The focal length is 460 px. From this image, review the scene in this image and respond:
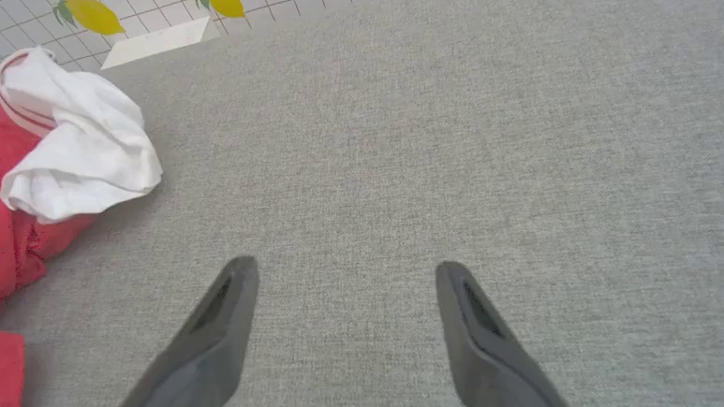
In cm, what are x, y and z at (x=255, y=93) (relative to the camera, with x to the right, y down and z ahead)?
(-6.4, -6.6, 27.8)

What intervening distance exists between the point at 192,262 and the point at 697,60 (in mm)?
236

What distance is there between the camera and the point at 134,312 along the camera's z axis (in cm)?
19.5

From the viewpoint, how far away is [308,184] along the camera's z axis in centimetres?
21.6

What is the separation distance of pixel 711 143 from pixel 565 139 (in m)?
0.050

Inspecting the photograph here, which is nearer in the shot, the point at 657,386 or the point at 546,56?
the point at 657,386

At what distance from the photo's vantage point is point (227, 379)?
0.080 meters

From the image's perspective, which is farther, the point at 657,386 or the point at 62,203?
the point at 62,203

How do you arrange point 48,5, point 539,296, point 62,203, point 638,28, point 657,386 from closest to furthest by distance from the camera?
1. point 657,386
2. point 539,296
3. point 62,203
4. point 638,28
5. point 48,5

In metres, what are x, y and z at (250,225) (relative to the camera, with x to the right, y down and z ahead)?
(-0.051, 0.010, 0.210)

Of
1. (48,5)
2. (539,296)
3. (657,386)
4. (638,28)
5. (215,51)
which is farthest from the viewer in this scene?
(48,5)

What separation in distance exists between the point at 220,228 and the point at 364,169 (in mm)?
73

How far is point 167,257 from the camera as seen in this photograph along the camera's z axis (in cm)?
21.0

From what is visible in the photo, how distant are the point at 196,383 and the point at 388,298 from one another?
0.106 meters

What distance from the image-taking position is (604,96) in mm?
205

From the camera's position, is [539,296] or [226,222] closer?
[539,296]

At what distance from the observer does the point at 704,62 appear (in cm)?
20.5

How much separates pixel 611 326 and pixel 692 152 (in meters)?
0.078

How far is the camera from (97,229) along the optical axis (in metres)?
0.235

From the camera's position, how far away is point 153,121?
0.288 metres

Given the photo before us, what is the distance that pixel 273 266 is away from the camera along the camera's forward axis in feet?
0.629

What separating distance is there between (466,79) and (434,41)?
0.044m

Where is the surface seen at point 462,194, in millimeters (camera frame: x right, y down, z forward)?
(40, -4, 190)
